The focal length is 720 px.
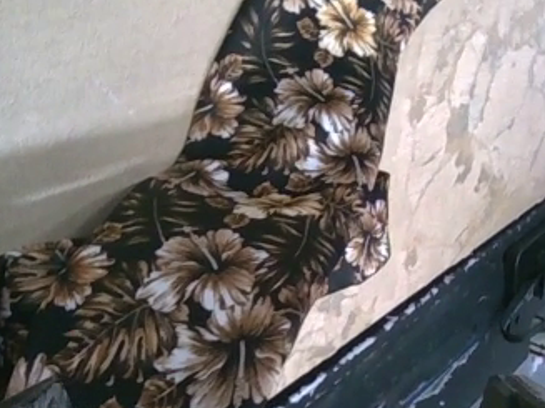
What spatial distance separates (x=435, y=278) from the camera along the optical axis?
0.41 m

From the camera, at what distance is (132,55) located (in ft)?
0.73

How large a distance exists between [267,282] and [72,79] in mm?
83

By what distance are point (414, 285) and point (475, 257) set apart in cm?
6.8

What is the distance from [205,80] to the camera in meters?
0.24

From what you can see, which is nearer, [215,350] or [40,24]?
[215,350]

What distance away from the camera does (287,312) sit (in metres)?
0.17

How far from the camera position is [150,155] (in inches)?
9.21

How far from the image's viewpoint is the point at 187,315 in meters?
0.17

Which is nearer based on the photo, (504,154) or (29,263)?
(29,263)

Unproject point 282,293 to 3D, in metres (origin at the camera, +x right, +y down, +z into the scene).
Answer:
(0.003, 0.022, 0.171)

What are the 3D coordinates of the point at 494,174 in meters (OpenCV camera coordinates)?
(0.137, -0.018, 0.435)

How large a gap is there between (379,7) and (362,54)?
0.083ft

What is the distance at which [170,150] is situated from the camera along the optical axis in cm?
24.0

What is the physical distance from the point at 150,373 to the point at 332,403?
0.20m

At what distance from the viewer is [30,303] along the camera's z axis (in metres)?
0.17

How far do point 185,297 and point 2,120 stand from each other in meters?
0.07

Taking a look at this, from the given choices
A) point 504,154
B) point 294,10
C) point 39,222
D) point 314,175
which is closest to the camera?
point 39,222

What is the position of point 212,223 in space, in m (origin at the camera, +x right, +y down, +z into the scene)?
(-0.016, 0.006, 0.192)

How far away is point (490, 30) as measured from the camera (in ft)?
1.28

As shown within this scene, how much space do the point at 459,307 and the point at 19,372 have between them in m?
0.32

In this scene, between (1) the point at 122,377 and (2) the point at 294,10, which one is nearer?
(1) the point at 122,377

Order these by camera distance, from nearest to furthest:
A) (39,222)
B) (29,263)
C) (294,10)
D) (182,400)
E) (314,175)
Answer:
(182,400) → (29,263) → (39,222) → (314,175) → (294,10)
